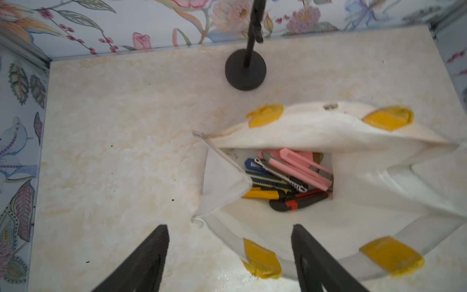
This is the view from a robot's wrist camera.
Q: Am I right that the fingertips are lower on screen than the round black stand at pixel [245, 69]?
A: yes
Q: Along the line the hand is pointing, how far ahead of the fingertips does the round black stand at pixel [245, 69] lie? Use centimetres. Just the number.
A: 40.1
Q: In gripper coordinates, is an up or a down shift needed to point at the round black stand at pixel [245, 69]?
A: up
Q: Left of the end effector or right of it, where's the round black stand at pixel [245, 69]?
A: right
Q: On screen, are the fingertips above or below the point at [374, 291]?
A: above
